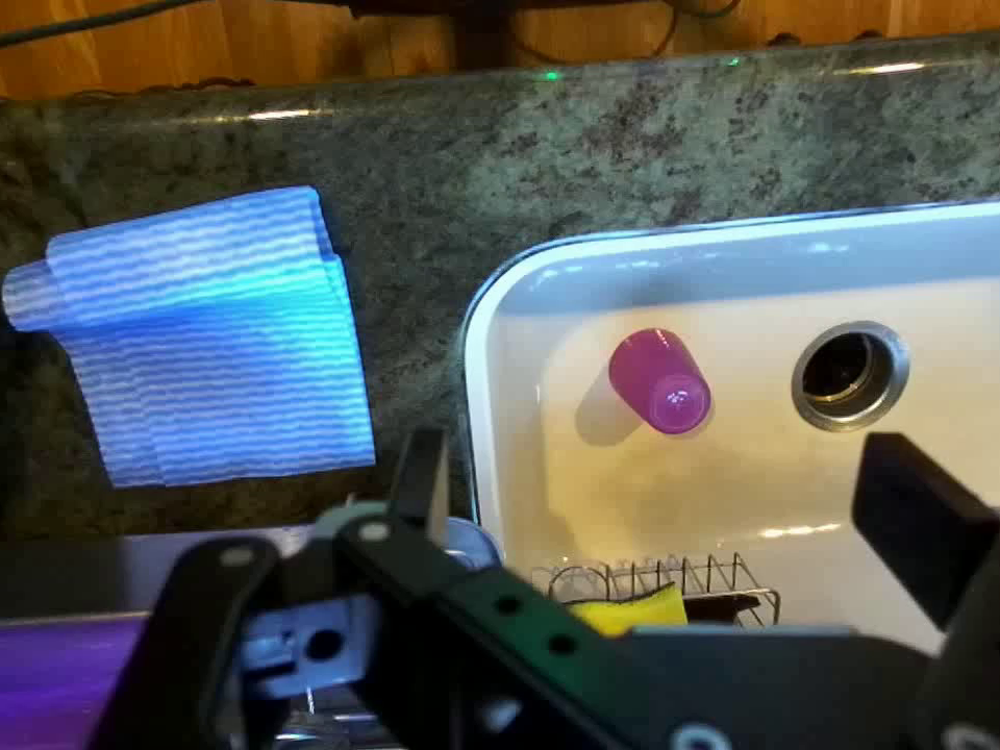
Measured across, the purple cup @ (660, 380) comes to 67 mm.
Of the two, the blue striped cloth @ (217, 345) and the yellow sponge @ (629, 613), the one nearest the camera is the blue striped cloth.
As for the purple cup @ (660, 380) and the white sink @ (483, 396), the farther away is the purple cup.
